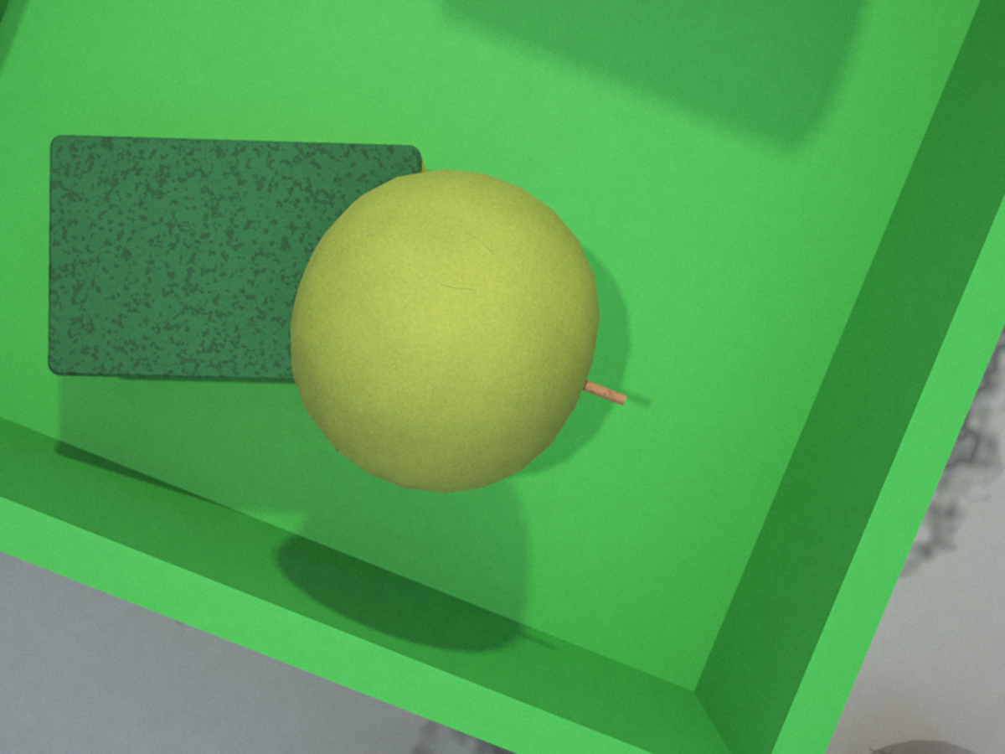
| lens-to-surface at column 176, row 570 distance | 24.4 centimeters |
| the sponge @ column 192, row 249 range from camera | 27.3 centimeters |
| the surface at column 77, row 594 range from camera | 31.8 centimeters |
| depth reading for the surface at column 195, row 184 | 27.3 centimeters |
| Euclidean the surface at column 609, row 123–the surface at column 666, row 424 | 9.5 centimeters |
